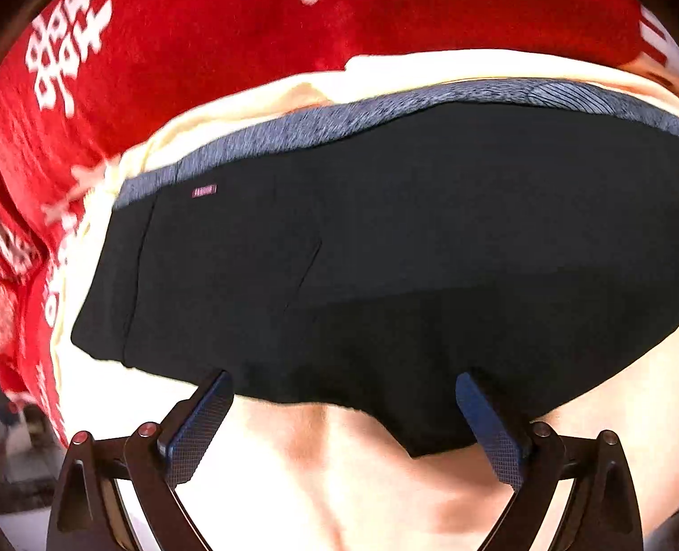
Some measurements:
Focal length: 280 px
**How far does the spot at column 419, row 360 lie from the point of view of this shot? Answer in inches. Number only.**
4.2

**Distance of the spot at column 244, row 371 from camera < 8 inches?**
yes

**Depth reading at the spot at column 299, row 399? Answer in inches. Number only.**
5.0

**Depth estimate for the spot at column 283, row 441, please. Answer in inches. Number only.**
4.9

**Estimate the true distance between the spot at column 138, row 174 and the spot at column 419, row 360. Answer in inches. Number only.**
12.3

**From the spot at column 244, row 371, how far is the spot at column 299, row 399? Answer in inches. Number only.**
1.3

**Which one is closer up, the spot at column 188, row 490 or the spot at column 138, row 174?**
spot at column 188, row 490

